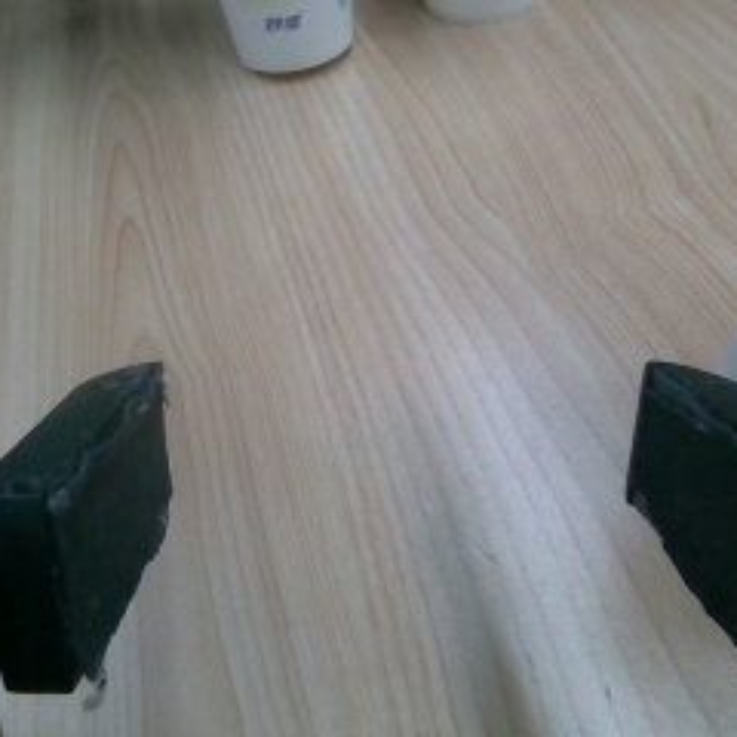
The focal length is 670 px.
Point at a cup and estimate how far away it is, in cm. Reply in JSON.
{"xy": [290, 35], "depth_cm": 28.1}
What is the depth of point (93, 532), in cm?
7.2
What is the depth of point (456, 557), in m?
0.170
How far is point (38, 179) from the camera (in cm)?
27.6
